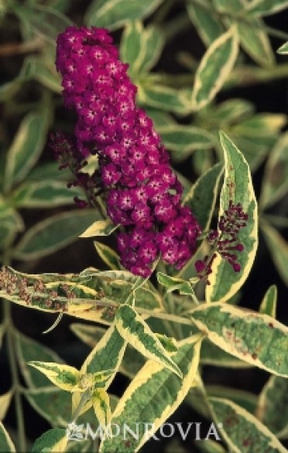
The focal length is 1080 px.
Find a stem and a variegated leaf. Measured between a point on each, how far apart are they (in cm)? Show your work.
Stem: at (81, 404), depth ≈ 47.8 cm
Variegated leaf: at (246, 234), depth ≈ 51.3 cm
Gap in the image plane ≈ 10.7 cm
Depth gap = 51.3 - 47.8 = 3.5 cm
Total distance = √(gap in the image plane² + depth gap²) = √(10.7² + 3.5²) = 11.3 cm
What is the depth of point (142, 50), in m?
0.69
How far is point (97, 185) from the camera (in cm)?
49.4
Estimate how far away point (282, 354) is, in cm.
49.5
